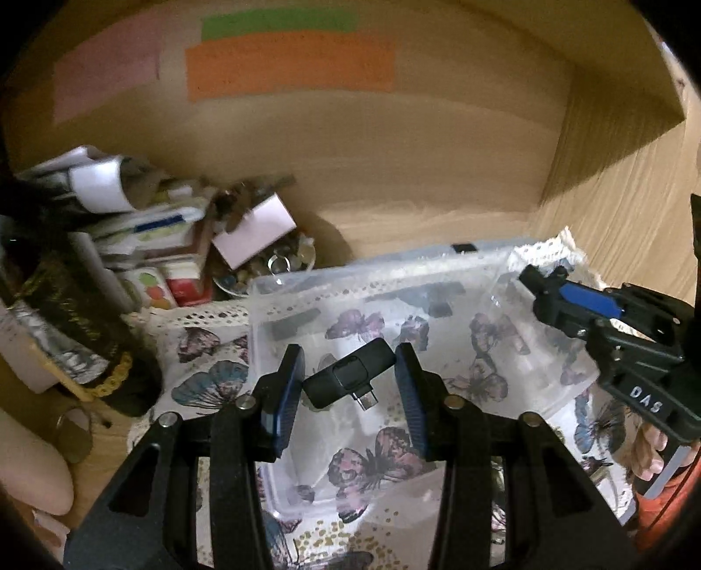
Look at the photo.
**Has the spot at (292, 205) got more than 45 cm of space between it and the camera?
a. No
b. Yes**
a

